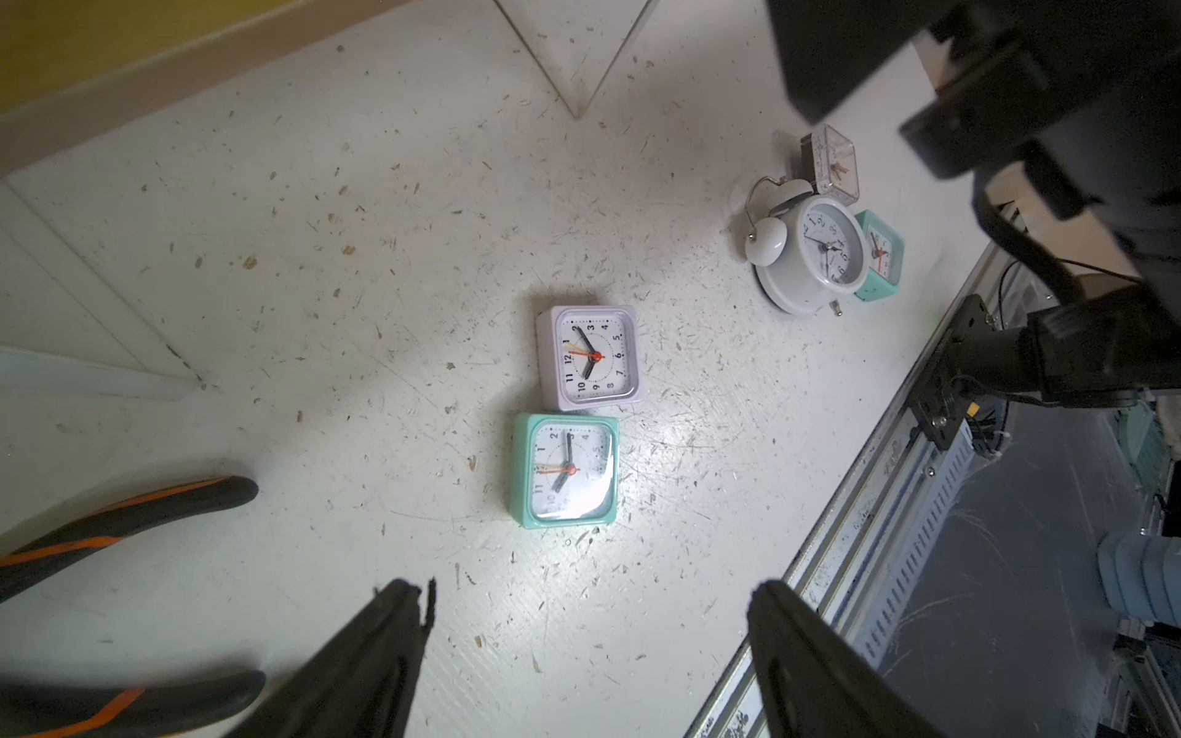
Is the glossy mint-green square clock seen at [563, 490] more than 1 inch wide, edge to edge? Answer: yes
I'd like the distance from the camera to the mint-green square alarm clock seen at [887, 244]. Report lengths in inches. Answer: 15.6
